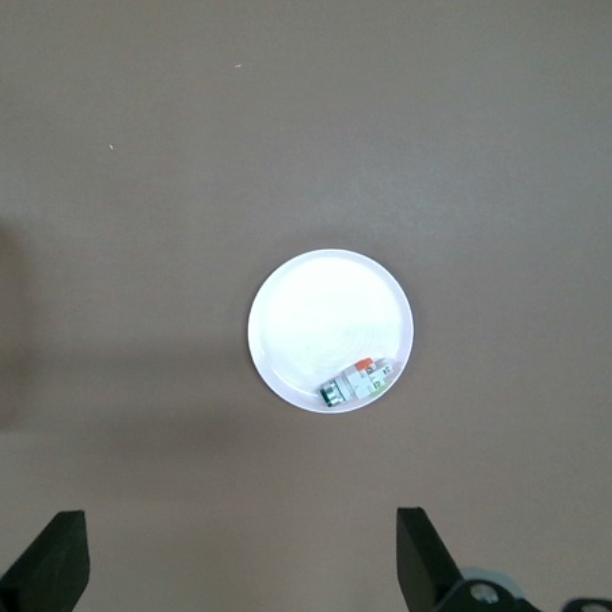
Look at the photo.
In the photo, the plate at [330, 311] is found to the right of the gripper.
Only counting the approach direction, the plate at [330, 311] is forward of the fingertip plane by 43.8 centimeters.
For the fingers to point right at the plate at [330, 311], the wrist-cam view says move up.
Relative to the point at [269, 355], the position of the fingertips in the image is lower.
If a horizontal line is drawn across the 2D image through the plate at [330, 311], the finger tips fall below it.
